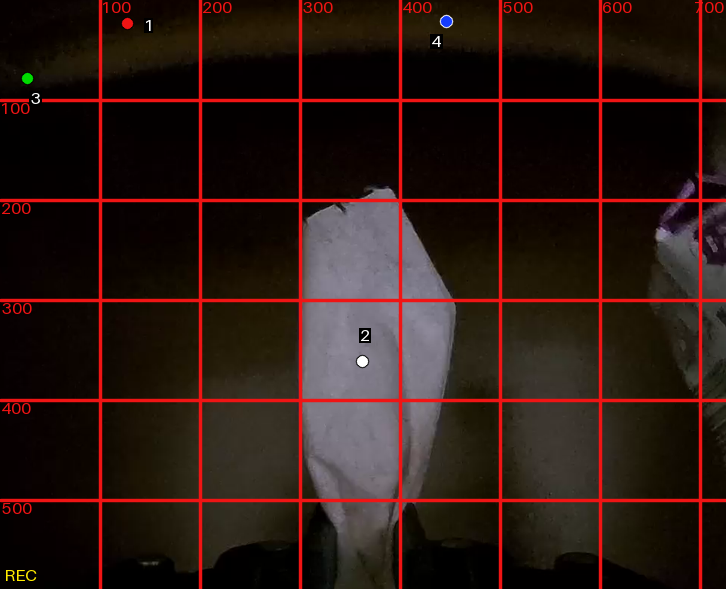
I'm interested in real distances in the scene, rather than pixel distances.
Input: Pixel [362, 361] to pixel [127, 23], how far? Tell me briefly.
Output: Straight line: 156 millimeters.
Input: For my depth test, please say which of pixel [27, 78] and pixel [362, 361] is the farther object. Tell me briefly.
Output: Pixel [27, 78], by depth.
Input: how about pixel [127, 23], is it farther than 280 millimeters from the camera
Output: nope
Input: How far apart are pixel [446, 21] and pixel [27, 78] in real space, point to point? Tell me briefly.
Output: Somewhere around 171 millimeters.
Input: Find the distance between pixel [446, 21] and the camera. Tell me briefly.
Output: 205 millimeters.
